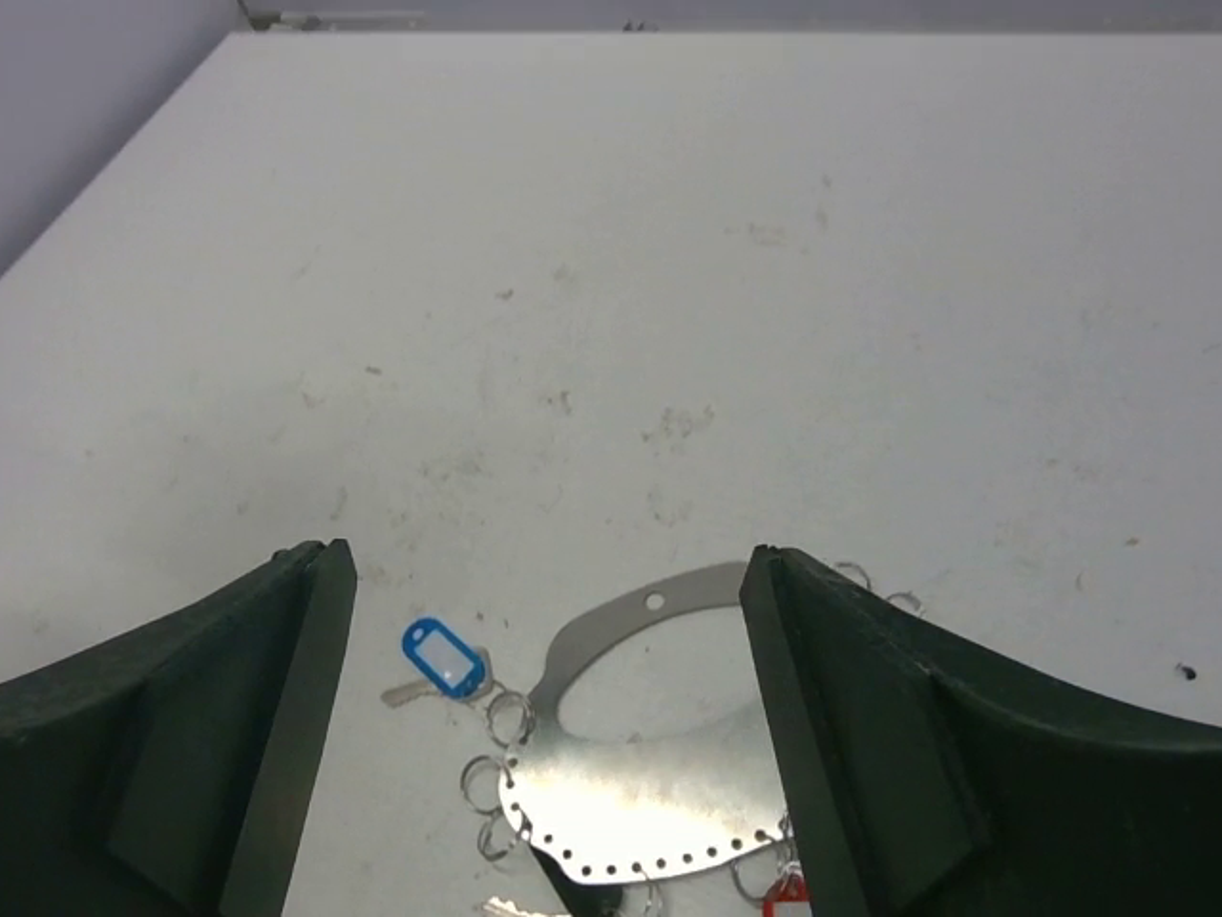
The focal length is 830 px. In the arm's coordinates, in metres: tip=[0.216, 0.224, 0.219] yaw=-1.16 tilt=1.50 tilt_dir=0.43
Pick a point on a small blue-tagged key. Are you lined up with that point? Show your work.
Small blue-tagged key: at (436, 650)
Spot straight below the gripper: (695, 819)
Offset right in the picture ~ -0.112 m
Offset up in the picture ~ 0.079 m
Picture right, in the arm's axes = (cos(yaw), sin(yaw)) = (cos(-1.16), sin(-1.16)) = (0.399, -0.917)
Picture up, in the arm's axes = (-sin(yaw), cos(yaw)) = (0.917, 0.399)
Move = offset right * picture right + offset up * picture up = -0.112 * (0.399, -0.917) + 0.079 * (0.917, 0.399) = (0.028, 0.134) m
New position = tip + move = (0.216, 0.224) + (0.028, 0.134) = (0.244, 0.358) m
Length of the move = sqrt(0.028**2 + 0.134**2) = 0.137 m
Lined up (within 0.02 m)? 0.137 >= 0.02, so no
